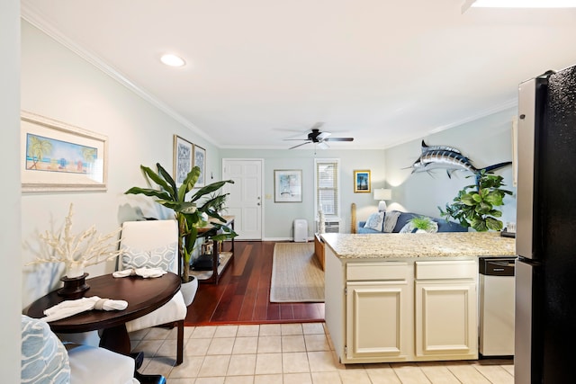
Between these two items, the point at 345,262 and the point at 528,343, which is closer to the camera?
the point at 528,343

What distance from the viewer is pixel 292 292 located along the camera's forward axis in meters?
3.19

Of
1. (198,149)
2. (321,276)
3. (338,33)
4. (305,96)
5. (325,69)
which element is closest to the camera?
(338,33)

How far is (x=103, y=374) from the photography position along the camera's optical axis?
1.18 metres

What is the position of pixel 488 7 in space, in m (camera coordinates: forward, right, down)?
(1.39, 1.10, -1.01)

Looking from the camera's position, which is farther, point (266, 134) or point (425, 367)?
point (266, 134)

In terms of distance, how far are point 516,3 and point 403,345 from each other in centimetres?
220

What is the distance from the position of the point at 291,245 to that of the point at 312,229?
0.86 metres

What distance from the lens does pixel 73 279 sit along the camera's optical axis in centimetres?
151

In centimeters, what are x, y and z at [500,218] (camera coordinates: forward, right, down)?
(310, 260, 32)

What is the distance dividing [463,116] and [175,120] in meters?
3.94

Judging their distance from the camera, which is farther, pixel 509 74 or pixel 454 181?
pixel 454 181

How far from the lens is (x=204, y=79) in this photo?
230 centimetres

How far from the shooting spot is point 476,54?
1.89 metres

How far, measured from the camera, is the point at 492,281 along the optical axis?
1854 millimetres

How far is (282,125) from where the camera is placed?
13.2ft

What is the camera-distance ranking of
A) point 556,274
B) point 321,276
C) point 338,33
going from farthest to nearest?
point 321,276 > point 338,33 > point 556,274

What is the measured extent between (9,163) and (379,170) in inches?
256

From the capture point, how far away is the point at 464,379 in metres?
1.77

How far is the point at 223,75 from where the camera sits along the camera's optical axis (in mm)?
2207

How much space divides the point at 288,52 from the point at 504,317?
2514 millimetres

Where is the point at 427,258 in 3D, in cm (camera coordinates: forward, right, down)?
(183, 101, 48)

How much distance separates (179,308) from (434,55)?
2690 mm
